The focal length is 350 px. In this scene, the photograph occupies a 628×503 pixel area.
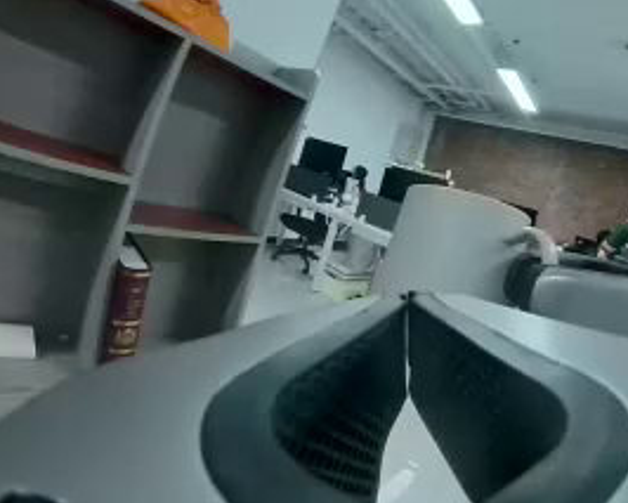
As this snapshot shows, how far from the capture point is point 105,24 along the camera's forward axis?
47.2 centimetres

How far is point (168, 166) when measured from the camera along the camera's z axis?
659mm

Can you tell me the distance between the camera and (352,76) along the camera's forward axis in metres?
4.182

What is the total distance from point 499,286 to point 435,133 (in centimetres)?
570.9

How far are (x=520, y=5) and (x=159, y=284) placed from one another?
316.3 centimetres

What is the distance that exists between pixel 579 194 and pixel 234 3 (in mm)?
5236

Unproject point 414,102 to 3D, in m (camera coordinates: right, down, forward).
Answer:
(1.456, -2.169, 4.840)

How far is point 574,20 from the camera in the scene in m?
1.975

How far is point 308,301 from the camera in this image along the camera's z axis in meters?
3.039

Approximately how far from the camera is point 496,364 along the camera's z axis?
0.070 meters

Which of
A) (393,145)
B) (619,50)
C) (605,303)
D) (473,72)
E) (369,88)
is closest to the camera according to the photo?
(605,303)

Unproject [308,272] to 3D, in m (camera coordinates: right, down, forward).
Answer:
(-0.057, 0.205, 3.648)

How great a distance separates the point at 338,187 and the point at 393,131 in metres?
2.094

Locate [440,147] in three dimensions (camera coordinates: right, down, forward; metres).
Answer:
(1.993, -1.588, 5.292)

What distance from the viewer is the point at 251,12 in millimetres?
614

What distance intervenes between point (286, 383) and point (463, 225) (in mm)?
129

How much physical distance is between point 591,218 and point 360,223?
12.213 feet

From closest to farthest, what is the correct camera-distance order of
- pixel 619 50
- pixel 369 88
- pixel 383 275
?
pixel 383 275 → pixel 619 50 → pixel 369 88

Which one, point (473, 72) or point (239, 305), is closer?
point (239, 305)

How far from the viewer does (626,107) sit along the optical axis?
120.46 inches

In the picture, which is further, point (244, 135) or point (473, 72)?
point (473, 72)

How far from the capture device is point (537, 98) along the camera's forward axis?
151.69 inches

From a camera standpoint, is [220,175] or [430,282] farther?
[220,175]
